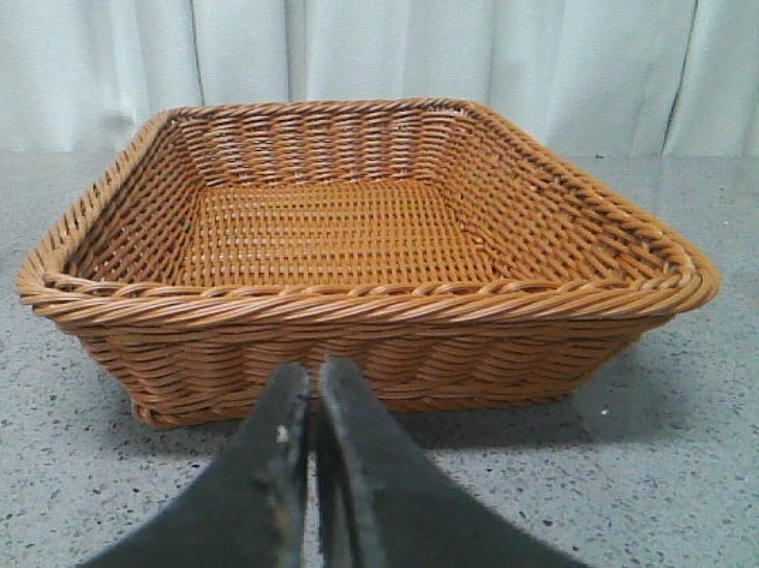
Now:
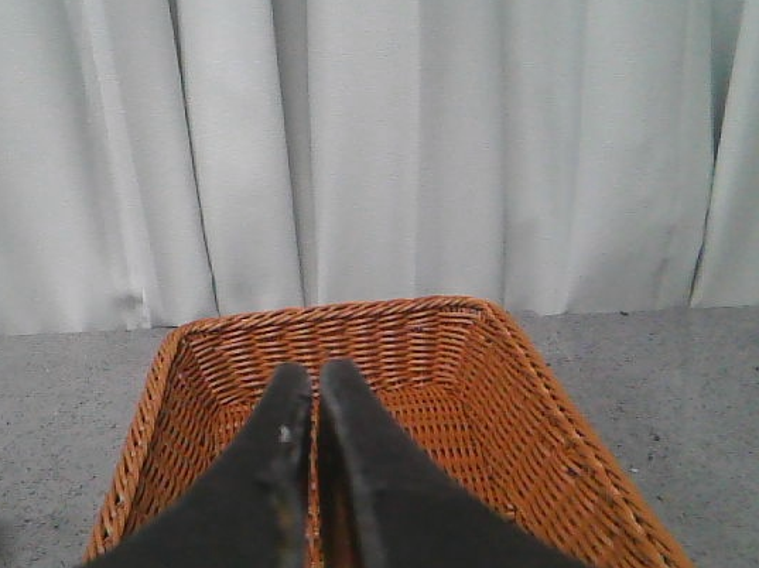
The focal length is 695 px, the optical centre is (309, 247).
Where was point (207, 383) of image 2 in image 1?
[194, 163]
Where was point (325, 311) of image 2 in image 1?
[313, 104]
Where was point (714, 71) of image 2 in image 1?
out of view
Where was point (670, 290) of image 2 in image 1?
[645, 133]
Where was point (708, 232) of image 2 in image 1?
[686, 73]
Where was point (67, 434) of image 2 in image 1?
[55, 207]
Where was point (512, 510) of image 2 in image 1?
[479, 246]
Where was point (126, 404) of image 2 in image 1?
hidden
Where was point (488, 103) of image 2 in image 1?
out of view
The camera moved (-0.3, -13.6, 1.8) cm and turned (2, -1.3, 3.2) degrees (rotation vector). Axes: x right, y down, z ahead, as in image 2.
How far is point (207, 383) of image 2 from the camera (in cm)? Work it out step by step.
Same point in image 1: (194, 163)
Lens distortion: small
Without the rotation = (194, 163) rotated by (-2, 1.3, -3.2) degrees = (207, 194)
Disparity in y = 194 - 383 = -189 px
Pixels from centre = 194 - 247 = -53 px
Depth = (focal length * move down - pixels from centre * move ahead) / disparity = (695 * (-13.6) - (-53) * 1.8) / (-189) = (-9452 - (-95.4)) / (-189) = -9356.6 / (-189) = 49.5 cm
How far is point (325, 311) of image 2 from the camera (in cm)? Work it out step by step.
Same point in image 1: (313, 104)
Lens distortion: small
Without the rotation = (313, 104) rotated by (-2, 1.3, -3.2) degrees = (321, 129)
Disparity in y = 129 - 311 = -182 px
Pixels from centre = 129 - 247 = -118 px
Depth = (focal length * move down - pixels from centre * move ahead) / disparity = (695 * (-13.6) - (-118) * 1.8) / (-182) = (-9452 - (-212.4)) / (-182) = -9239.6 / (-182) = 50.8 cm
